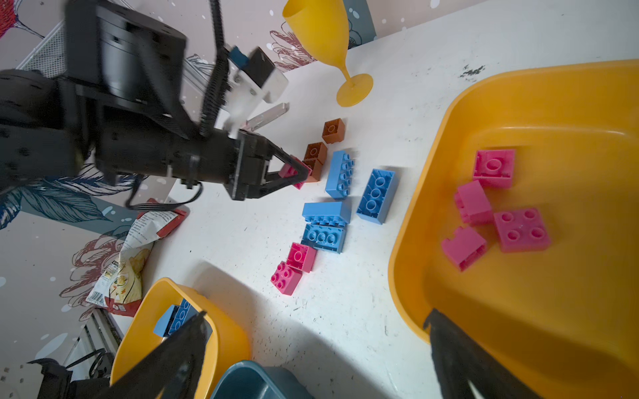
what's the side-to-side gap from the fingers to the pink lego @ (520, 225)
Measure in millimetres. Digits only. Positive means right.

+181

The blue rectangular plastic brick @ (382, 183): left or right of the hand?

right

Advance the TCP 88 mm along its approach direction: would it remain short of the blue rectangular plastic brick @ (382, 183)? True or false?

True

In the approach direction, what's the distance between the fingertips and the pink lego @ (520, 225) in millimetres? Digits only.

103

